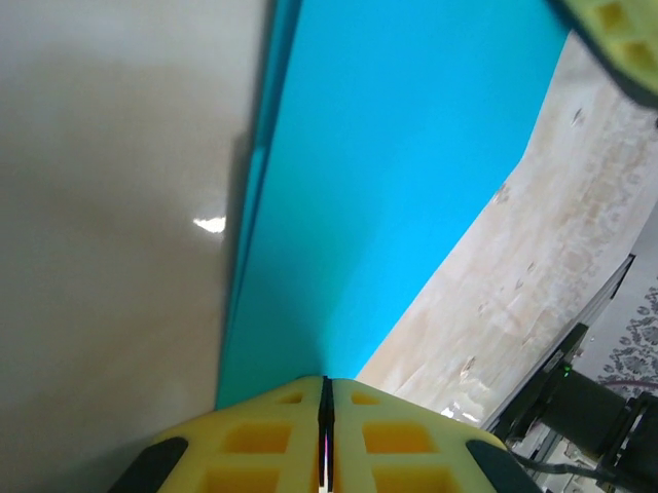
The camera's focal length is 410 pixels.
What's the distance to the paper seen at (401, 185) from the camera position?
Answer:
About 8.4 cm.
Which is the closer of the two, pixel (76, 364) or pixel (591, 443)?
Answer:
Pixel (76, 364).
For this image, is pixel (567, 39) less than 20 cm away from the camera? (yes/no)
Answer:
Yes.
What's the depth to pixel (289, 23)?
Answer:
About 5.1 cm.
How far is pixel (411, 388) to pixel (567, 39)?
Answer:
About 11.8 cm.
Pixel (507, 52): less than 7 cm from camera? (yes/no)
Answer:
No.
